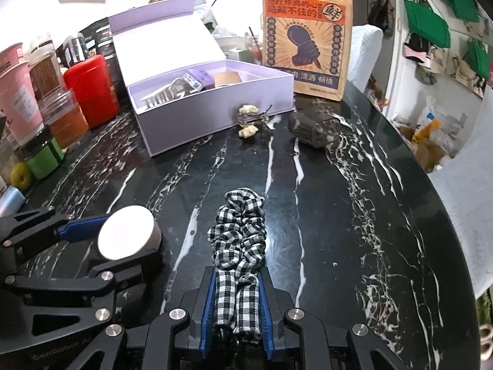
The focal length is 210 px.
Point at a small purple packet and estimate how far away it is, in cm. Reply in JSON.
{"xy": [199, 79], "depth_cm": 31.4}
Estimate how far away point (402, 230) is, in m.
0.145
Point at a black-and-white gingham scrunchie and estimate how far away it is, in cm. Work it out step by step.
Location: (238, 235)
Endpoints: (213, 260), (263, 262)
Apparent size = √((263 − 213)² + (262 − 260)²) = 50 px
Physical size ≈ 2.8 cm
Distance from the camera = focal length × physical size ÷ apparent size = 210 × 2.8 ÷ 50 = 11.8 cm
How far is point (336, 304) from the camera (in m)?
0.118
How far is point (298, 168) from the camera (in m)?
0.202
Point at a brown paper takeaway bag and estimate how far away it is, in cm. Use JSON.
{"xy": [316, 60], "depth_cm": 27.7}
